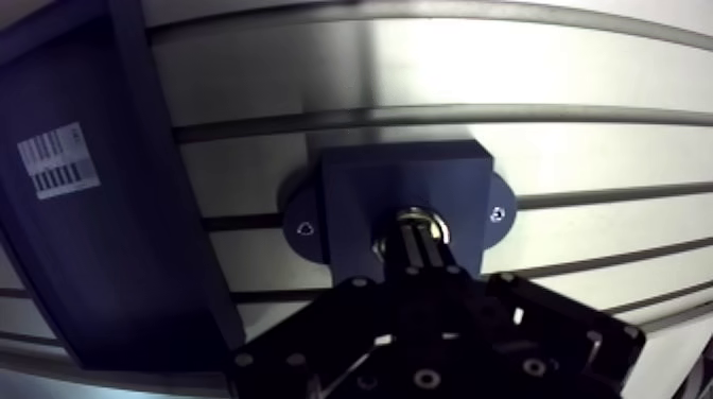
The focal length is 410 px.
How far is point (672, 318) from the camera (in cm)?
25.9
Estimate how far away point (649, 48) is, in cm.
16.3
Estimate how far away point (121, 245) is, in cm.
20.4
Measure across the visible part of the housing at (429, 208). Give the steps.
True span ~ 11.7 cm
Edge pixels: (283, 218), (516, 203)
Span in the image = sqrt((516 - 283)**2 + (218 - 203)**2) = 233 px
